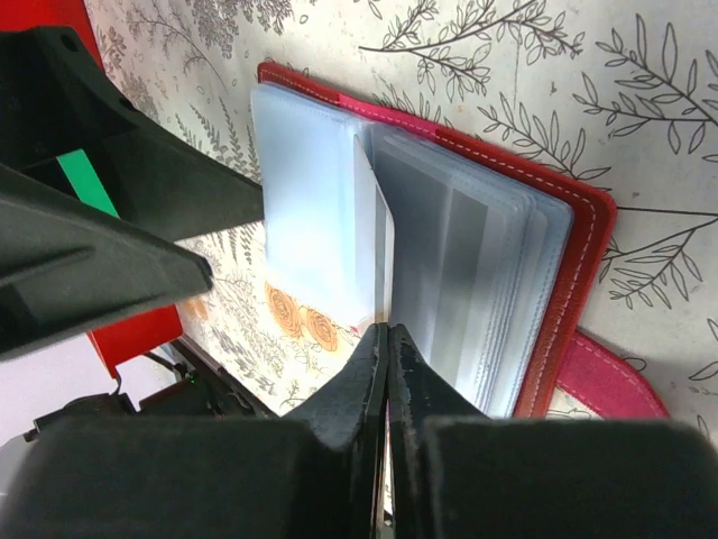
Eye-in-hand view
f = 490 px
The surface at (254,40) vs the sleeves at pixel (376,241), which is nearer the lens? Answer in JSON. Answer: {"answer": "sleeves at pixel (376,241)"}
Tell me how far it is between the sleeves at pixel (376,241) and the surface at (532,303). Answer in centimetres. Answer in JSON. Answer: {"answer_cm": 5.9}
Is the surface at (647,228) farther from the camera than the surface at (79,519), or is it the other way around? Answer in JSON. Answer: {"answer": "surface at (647,228)"}
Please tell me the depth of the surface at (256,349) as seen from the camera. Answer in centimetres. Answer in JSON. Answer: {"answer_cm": 36.2}
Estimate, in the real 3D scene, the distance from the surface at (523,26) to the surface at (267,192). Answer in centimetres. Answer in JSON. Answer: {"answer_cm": 13.7}
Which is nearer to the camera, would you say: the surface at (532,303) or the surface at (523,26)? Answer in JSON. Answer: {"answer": "surface at (523,26)"}
